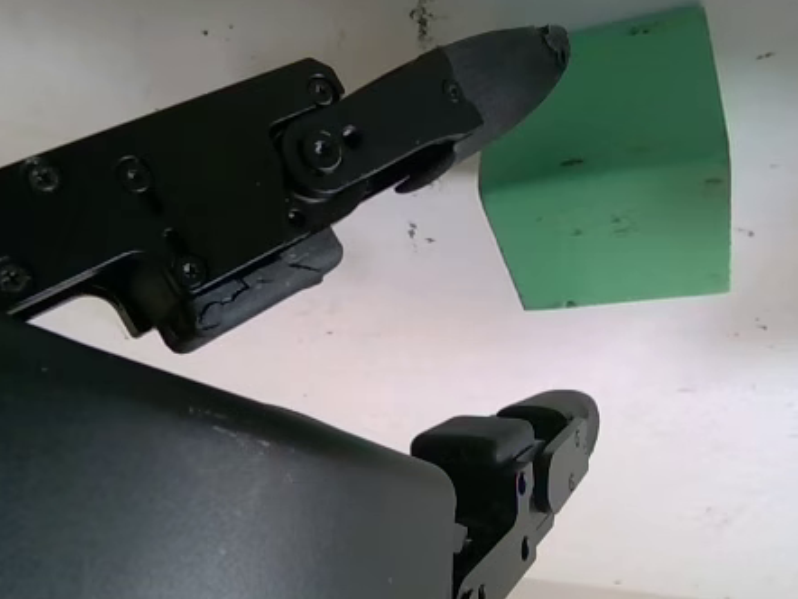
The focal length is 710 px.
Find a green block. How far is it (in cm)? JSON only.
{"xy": [607, 186], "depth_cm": 13.2}
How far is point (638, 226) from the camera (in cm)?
13.9
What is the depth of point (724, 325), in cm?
25.5
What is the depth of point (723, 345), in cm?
26.6
